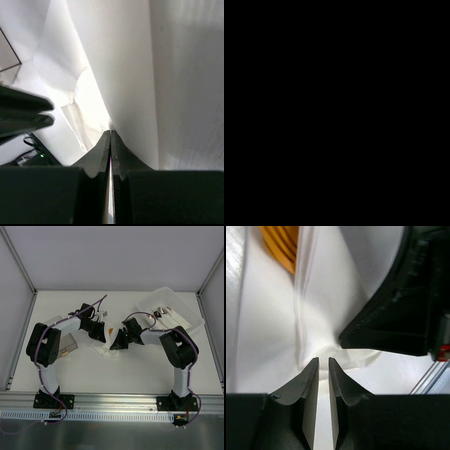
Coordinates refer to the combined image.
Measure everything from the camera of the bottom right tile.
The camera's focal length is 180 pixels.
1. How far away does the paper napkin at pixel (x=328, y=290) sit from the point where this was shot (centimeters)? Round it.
~17 centimeters
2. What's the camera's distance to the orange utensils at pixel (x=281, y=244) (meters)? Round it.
~0.13 meters
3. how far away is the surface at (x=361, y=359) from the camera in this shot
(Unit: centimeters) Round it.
~24 centimeters
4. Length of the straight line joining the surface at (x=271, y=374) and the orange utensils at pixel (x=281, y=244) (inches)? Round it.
~4 inches
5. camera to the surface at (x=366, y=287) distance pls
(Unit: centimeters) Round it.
~21 centimeters
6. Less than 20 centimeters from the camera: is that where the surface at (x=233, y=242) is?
yes
